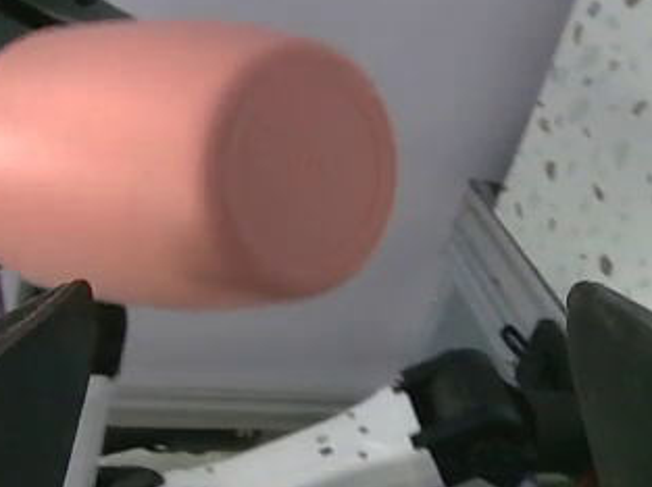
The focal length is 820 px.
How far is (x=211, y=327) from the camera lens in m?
0.87

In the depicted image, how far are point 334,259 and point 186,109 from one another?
43 mm

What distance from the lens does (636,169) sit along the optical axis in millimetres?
607

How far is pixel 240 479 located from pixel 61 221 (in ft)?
1.33

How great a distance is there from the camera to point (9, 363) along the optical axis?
112mm

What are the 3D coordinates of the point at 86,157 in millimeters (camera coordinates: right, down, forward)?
(-51, -18, 174)

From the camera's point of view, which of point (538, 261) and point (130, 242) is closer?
point (130, 242)

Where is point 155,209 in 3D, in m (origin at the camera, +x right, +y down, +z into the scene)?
(-0.033, -0.007, 0.161)

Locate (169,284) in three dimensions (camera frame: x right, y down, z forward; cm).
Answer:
(-3.3, 0.8, 17.2)

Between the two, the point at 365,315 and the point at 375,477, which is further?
the point at 365,315

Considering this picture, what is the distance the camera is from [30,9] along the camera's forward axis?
0.29 metres

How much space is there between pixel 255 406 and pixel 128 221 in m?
0.77

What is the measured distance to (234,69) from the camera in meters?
0.16

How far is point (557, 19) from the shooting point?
2.453 ft

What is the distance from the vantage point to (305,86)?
6.42 inches

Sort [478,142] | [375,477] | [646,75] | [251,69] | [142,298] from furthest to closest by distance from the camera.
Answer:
[478,142]
[646,75]
[375,477]
[142,298]
[251,69]

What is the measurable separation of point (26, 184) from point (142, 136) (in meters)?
0.04

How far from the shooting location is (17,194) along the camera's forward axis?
0.633ft

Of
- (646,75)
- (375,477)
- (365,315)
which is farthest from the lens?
(365,315)

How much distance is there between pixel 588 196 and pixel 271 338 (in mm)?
386

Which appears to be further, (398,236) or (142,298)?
(398,236)

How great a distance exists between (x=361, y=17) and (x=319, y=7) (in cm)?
3.9

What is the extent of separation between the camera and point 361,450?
0.56 m
